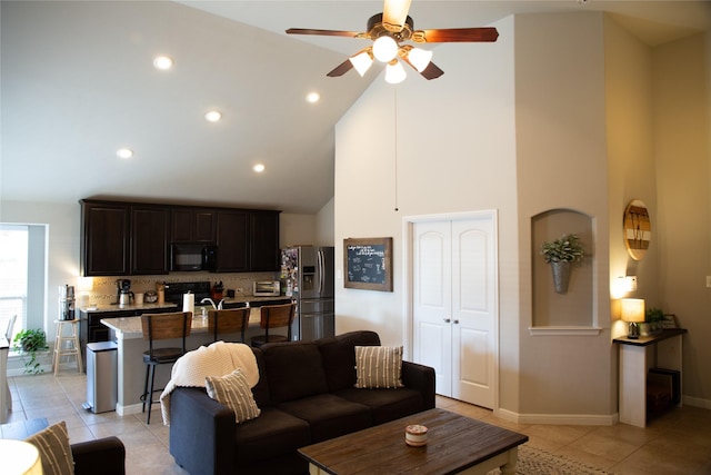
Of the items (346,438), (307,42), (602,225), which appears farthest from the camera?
(307,42)

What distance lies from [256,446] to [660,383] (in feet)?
14.0

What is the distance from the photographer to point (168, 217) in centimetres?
739

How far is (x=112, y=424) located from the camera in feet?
14.8

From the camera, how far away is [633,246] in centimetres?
481

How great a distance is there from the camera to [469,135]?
5.07 m

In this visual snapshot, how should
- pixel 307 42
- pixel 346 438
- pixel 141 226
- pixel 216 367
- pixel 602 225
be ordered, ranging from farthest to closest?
pixel 141 226 → pixel 307 42 → pixel 602 225 → pixel 216 367 → pixel 346 438

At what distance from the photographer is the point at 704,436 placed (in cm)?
425

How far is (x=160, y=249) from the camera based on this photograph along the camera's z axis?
7.32m

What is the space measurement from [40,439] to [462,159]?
4233 millimetres

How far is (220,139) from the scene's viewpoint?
6348 mm

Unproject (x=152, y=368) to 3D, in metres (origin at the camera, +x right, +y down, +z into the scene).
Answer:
(-1.96, 1.27, 4.77)

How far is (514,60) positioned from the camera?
468 cm

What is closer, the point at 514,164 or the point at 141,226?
the point at 514,164

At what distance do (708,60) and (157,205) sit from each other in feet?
23.0

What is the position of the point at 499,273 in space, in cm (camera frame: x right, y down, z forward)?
(139, 34, 477)

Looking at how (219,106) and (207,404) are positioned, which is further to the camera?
(219,106)

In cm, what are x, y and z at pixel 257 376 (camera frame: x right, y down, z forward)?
(-75, 106, 376)

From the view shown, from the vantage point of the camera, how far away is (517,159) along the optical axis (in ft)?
15.3

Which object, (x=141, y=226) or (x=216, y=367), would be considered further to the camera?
(x=141, y=226)

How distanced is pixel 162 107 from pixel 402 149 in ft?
9.04

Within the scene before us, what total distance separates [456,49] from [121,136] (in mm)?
3939

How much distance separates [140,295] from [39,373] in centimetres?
156
